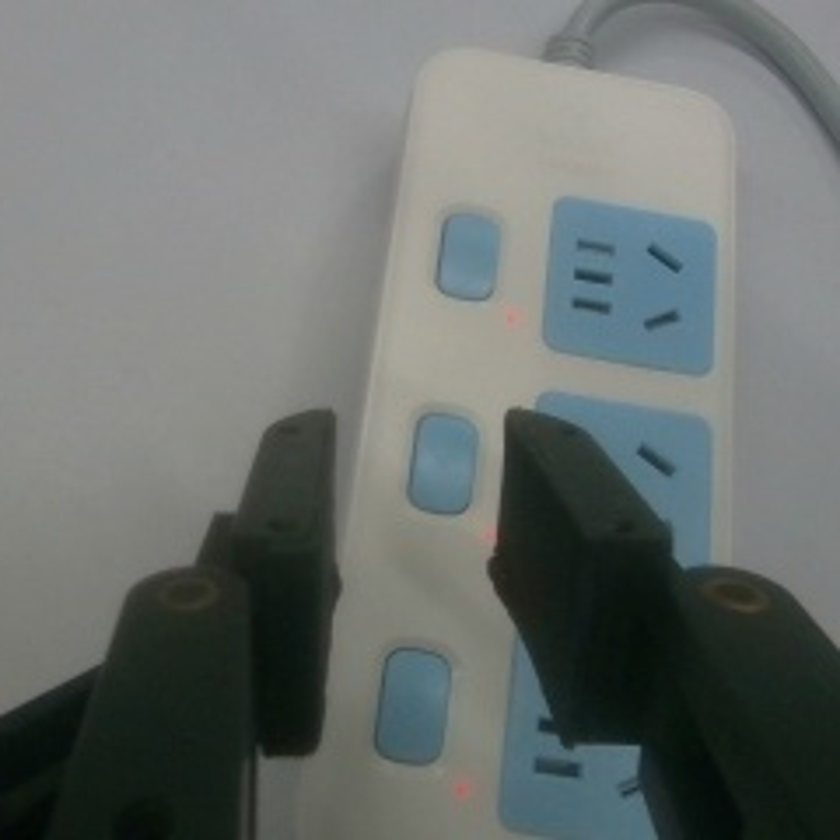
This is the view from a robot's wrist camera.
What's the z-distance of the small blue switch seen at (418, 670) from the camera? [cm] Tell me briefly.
It's roughly 13.1 centimetres from the lens.
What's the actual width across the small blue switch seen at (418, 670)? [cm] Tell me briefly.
1.1 centimetres or so.
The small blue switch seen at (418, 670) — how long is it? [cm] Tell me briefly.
Approximately 1.8 centimetres.
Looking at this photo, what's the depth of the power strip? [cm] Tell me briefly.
About 15.0 centimetres from the camera.
